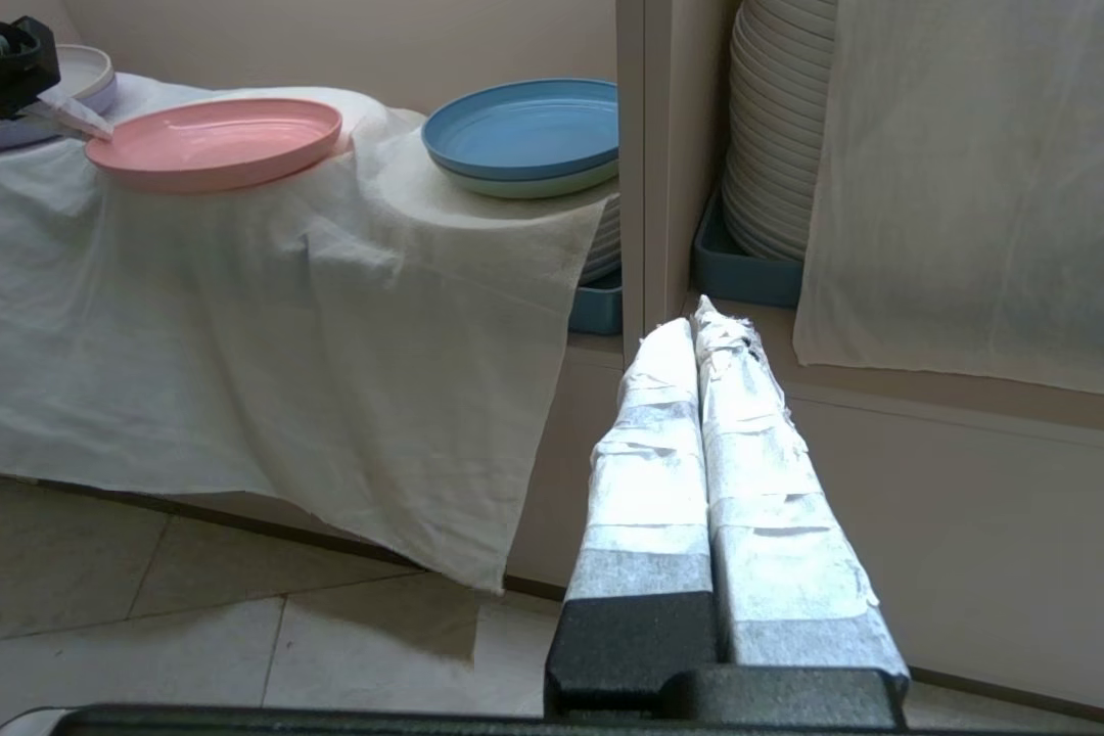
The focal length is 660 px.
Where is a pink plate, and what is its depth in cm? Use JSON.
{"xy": [213, 139], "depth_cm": 59.1}
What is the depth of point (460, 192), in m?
0.514
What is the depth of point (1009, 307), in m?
0.462
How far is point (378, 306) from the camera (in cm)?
51.1
